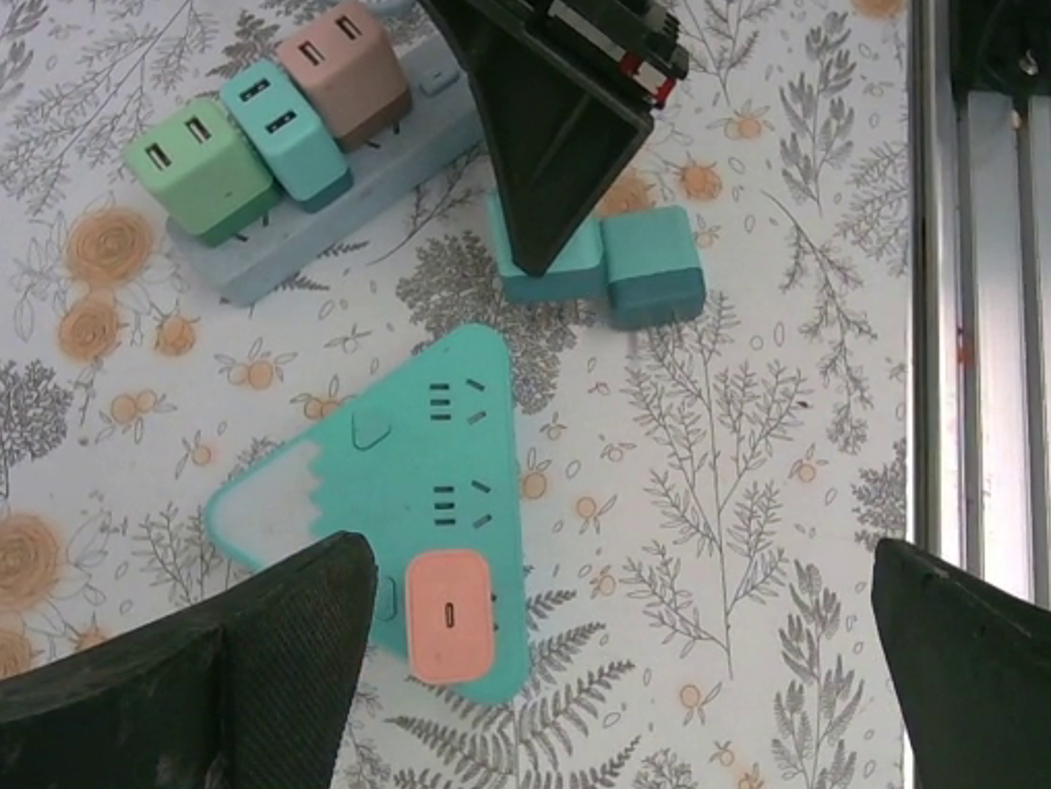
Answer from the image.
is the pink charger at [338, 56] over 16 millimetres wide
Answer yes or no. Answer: yes
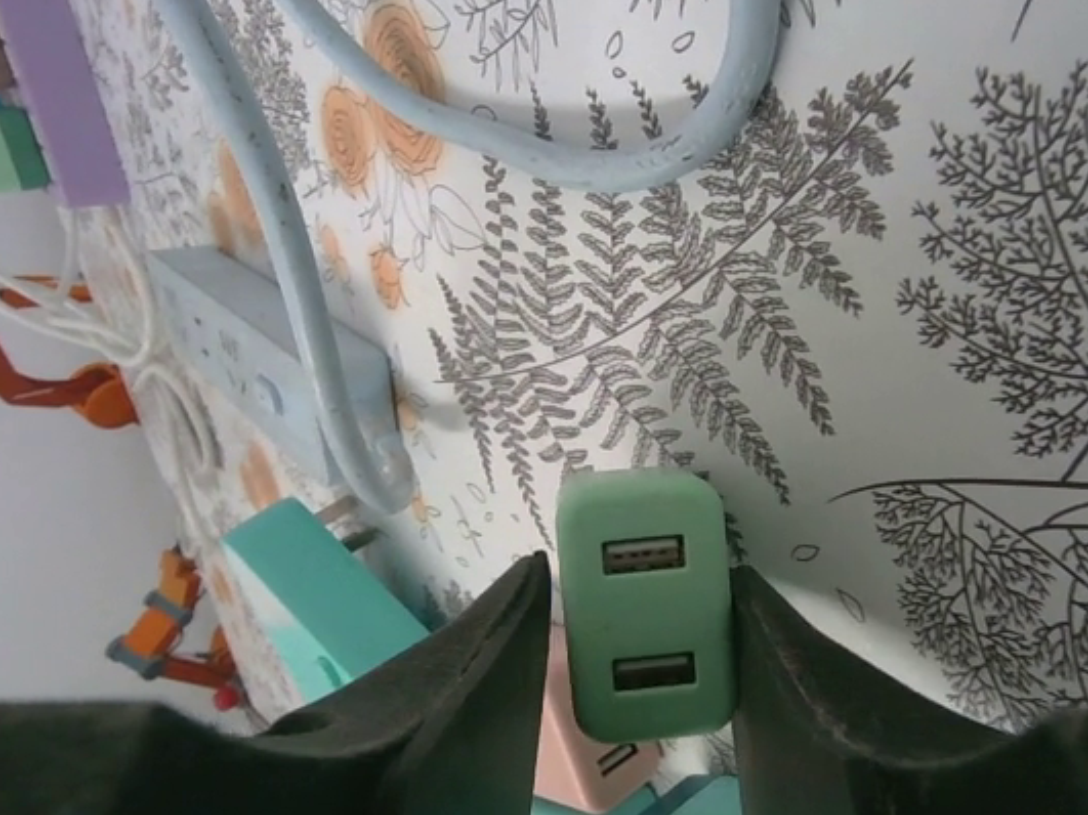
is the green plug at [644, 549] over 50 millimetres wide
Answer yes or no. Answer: no
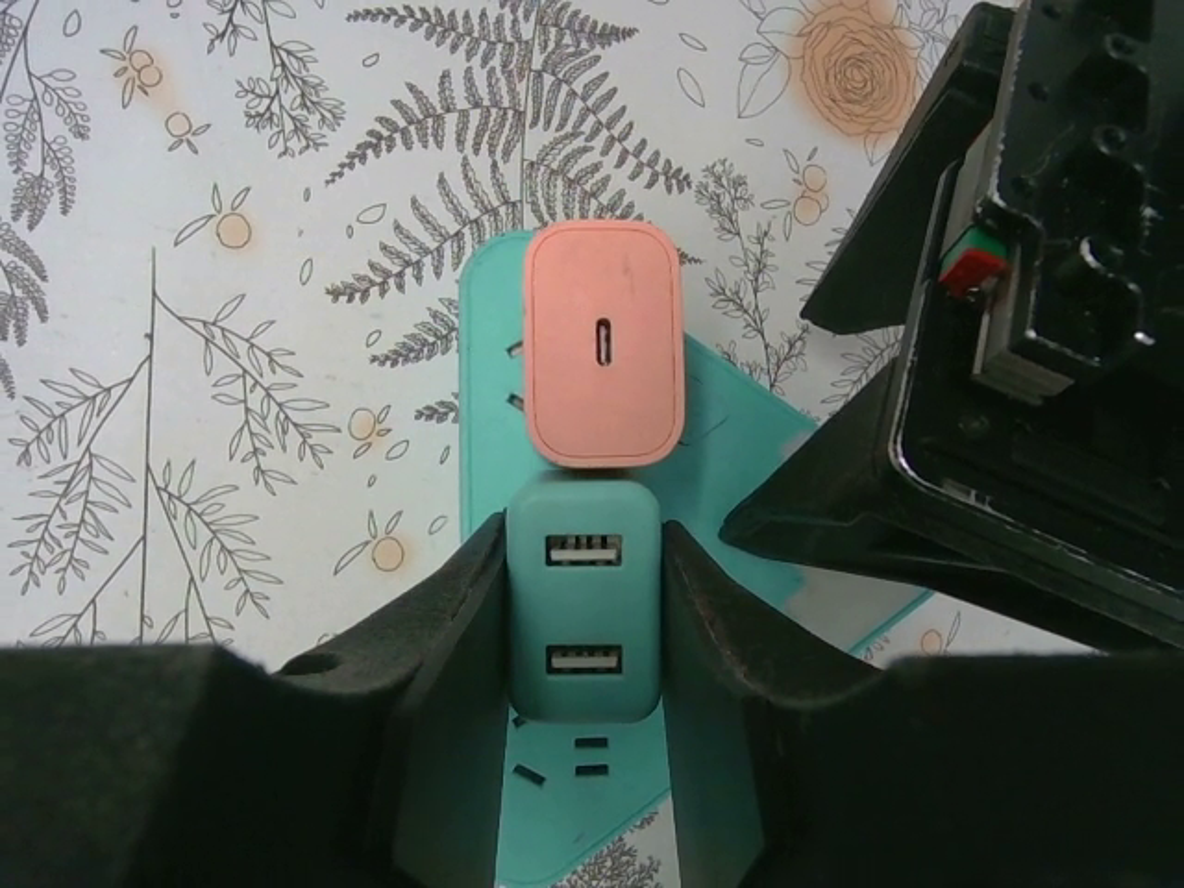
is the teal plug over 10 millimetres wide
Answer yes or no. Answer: yes
